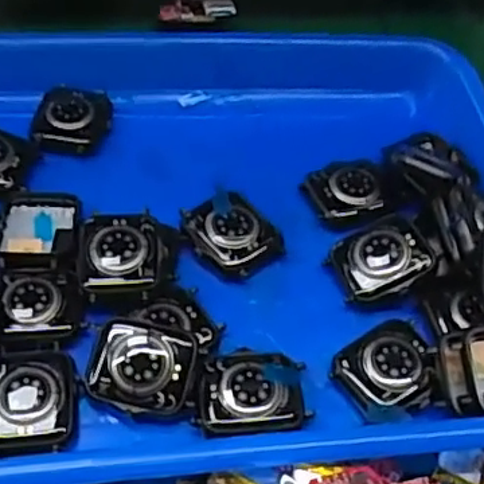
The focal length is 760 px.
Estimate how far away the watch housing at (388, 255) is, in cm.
34.6
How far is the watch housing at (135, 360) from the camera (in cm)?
30.4
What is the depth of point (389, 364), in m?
0.313
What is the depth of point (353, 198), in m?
0.369
